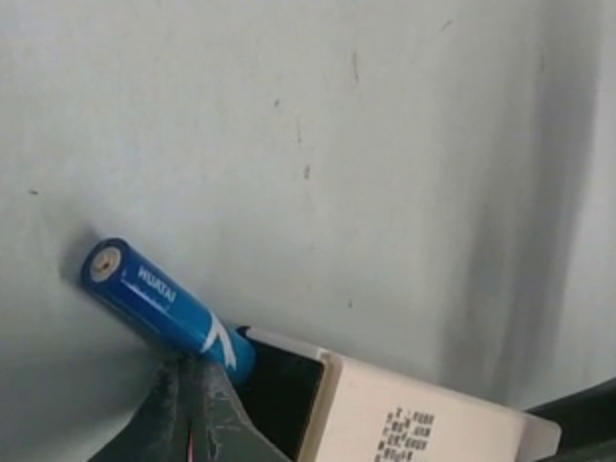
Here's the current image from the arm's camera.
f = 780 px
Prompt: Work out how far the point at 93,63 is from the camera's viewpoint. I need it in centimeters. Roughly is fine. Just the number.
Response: 13

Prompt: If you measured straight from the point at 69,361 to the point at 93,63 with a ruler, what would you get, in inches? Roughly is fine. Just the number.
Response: 2

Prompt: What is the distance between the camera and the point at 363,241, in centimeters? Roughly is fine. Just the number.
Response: 20

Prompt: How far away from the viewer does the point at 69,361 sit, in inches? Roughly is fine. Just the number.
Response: 5

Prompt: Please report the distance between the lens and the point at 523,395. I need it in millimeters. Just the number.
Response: 314

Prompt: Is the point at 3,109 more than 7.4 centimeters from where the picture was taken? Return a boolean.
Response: True

